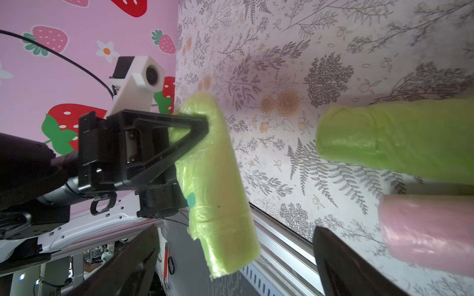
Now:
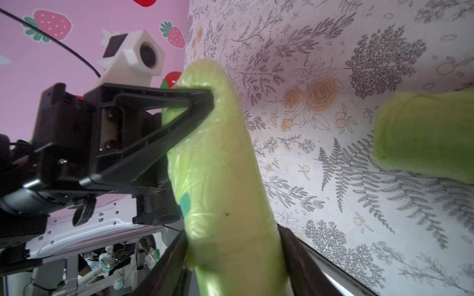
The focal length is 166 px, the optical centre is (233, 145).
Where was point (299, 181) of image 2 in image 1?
[274, 173]
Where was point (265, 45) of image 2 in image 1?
[245, 59]
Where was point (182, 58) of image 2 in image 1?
[174, 64]
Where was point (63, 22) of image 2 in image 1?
[60, 36]
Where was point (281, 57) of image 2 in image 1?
[258, 70]
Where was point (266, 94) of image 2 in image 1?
[247, 101]
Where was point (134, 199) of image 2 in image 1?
[137, 195]
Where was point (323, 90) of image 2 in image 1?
[289, 99]
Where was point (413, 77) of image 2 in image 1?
[346, 93]
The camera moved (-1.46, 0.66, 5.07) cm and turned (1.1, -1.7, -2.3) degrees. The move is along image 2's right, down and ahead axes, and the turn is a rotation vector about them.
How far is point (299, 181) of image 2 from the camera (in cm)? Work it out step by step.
In image 1: (274, 173)
Lens distortion: small
Corrected for the turn = (274, 173) rotated by (-1.1, 1.7, 2.3) degrees = (278, 178)
Parallax in x = 278 - 299 = -21 px
Pixels from centre = 278 - 233 = 45 px
Depth = (focal length * move right - pixels from centre * move ahead) / parallax = (166 * (-1.46) - 45 * 5.07) / (-21) = (-242.36 - 228.15) / (-21) = -470.51 / (-21) = 22.4 cm
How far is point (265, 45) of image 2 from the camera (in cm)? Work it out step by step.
In image 1: (245, 59)
Lens distortion: small, but non-square pixels can throw off triangulation
Estimated depth: about 28.6 cm
